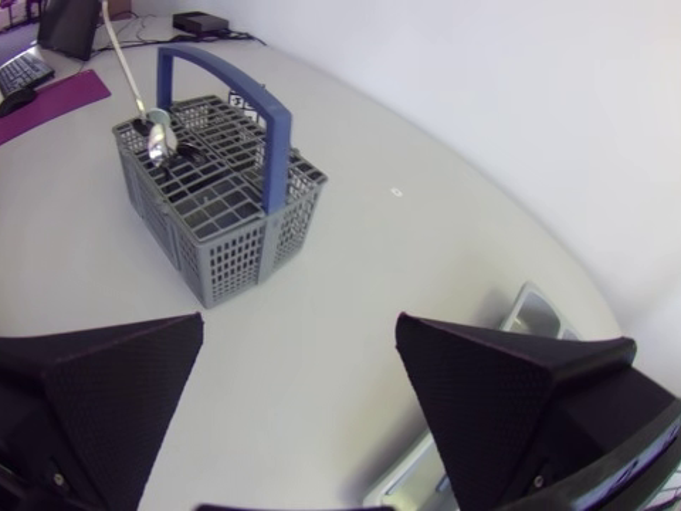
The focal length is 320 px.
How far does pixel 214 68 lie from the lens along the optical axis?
212mm

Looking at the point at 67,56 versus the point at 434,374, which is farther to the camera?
the point at 67,56

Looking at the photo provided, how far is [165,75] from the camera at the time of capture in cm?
28.1

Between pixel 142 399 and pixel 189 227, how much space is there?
0.190m

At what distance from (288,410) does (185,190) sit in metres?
0.224

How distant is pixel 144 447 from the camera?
0.063 m

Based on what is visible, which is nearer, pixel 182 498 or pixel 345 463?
pixel 182 498

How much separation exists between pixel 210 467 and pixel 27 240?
1.218 feet

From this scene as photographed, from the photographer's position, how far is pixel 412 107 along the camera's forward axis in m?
0.715

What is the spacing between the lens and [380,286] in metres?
0.402

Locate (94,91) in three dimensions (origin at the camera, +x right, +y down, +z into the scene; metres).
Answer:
(-0.556, -0.376, 0.509)

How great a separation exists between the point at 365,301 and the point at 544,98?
54.5 cm

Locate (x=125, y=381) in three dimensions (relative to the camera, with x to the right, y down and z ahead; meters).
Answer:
(-0.048, 0.030, 0.058)

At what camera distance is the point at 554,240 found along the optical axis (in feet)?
1.976

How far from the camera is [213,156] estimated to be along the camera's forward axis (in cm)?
28.6

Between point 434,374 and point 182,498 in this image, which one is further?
point 182,498

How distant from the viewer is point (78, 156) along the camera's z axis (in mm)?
387

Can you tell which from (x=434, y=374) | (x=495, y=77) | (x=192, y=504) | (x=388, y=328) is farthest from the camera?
(x=495, y=77)

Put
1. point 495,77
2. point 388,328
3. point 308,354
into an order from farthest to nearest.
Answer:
point 495,77, point 388,328, point 308,354

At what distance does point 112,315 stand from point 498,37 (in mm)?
794

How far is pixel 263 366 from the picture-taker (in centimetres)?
30.0

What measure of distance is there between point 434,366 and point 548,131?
0.662 meters

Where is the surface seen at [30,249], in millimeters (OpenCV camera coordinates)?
(-399, -2, 274)
